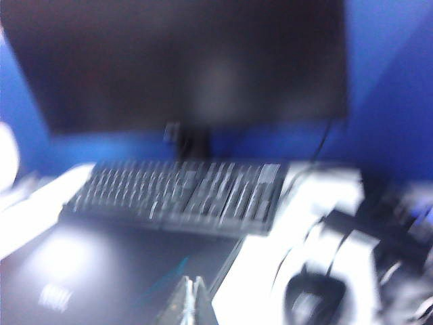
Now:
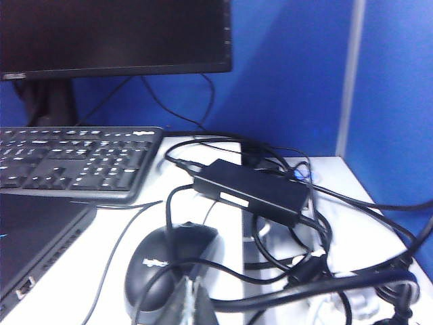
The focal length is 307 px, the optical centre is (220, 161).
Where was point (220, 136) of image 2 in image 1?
[337, 164]
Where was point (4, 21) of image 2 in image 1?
[166, 85]
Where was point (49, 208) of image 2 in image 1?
[211, 237]
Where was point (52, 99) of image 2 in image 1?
[196, 138]
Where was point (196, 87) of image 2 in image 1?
hidden
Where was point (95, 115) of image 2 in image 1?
[224, 143]
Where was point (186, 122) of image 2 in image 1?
[303, 148]
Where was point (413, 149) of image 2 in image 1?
out of view
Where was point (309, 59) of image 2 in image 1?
out of view
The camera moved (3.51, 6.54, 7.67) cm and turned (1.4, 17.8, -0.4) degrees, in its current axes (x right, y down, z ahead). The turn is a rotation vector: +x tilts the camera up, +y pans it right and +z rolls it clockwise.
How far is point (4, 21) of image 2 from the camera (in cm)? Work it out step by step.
In image 1: (166, 85)
Lens distortion: small
With the camera's turn undone = (166, 85) rotated by (-1.4, -17.8, 0.4) degrees = (60, 84)
Disparity in y = 84 - 21 = 63 px
Pixels from centre = 84 - 161 = -77 px
Depth = (focal length * move down - pixels from centre * move ahead) / disparity = (307 * 6.54 - (-77) * 7.67) / 63 = (2007.78 - (-590.59)) / 63 = 2598.37 / 63 = 41.2 cm
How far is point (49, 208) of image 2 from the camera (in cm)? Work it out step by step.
In image 1: (211, 237)
Lens distortion: small
With the camera's turn undone = (211, 237) rotated by (-1.4, -17.8, 0.4) degrees = (110, 250)
Disparity in x = 110 - 49 = 61 px
Pixels from centre = 110 - 220 = -110 px
Depth = (focal length * move right - pixels from centre * move ahead) / disparity = (307 * 3.51 - (-110) * 7.67) / 61 = (1077.57 - (-843.7)) / 61 = 1921.27 / 61 = 31.5 cm
